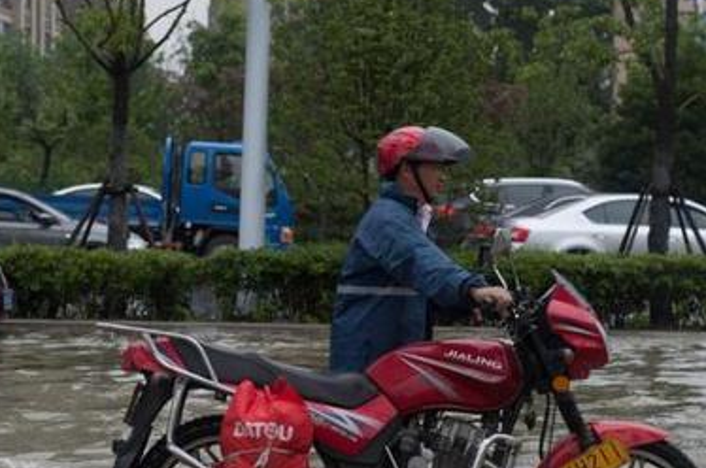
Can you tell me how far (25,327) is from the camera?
18.6 m

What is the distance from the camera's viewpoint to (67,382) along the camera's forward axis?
14.0 metres

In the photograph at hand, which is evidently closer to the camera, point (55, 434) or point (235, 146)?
point (55, 434)

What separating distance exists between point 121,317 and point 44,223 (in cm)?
1069

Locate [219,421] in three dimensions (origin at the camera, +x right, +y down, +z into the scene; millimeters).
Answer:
(-514, 726, 7493)

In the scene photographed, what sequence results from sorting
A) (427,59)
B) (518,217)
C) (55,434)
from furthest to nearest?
(518,217) > (427,59) > (55,434)

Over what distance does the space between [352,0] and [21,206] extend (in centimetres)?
973

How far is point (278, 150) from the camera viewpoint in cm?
2570

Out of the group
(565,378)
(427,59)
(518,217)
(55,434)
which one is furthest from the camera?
(518,217)

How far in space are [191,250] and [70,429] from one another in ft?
59.1

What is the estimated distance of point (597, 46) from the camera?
23378 millimetres

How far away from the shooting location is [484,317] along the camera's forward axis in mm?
7333

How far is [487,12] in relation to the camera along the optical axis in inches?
2561

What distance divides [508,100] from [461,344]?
113 ft

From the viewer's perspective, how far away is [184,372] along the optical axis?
7.41m

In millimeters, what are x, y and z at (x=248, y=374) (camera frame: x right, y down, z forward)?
(-402, 539, 7432)

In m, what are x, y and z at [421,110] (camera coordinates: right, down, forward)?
(0.76, -1.37, 21.50)

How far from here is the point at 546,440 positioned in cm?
805

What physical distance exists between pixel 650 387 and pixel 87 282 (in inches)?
284

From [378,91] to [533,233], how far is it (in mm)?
5088

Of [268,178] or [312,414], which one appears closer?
[312,414]

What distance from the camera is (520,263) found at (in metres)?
19.9

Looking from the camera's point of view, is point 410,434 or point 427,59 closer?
point 410,434
